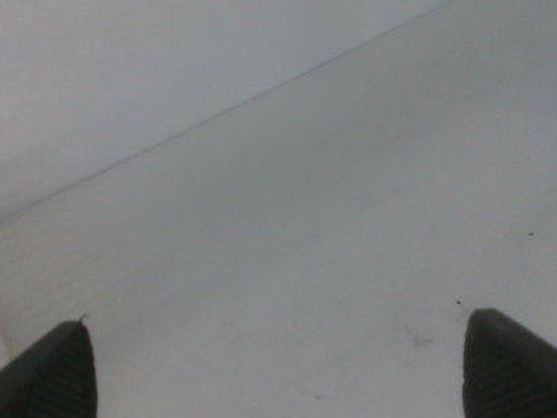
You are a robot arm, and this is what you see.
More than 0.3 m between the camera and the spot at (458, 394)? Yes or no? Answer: yes
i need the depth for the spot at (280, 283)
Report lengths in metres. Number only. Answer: 0.556
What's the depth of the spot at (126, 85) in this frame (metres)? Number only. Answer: 0.643
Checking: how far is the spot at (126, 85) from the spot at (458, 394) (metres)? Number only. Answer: 0.441
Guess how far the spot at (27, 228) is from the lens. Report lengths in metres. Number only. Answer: 0.653
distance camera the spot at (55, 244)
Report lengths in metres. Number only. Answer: 0.630
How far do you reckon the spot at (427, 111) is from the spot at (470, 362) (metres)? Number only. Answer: 0.588
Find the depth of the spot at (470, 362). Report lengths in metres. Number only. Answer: 0.117
